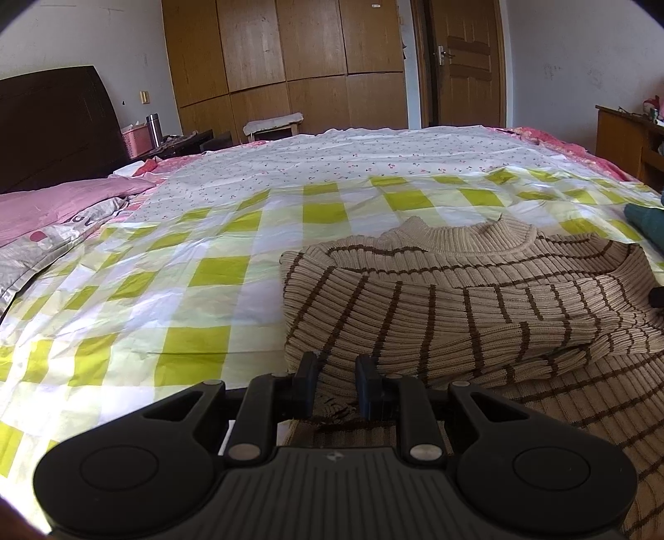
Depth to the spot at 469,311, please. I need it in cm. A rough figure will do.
19
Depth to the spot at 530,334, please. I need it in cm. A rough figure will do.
15
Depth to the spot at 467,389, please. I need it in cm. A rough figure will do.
9
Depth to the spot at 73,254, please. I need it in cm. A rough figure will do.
44
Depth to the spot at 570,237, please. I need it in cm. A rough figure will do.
29
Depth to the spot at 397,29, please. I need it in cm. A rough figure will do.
160
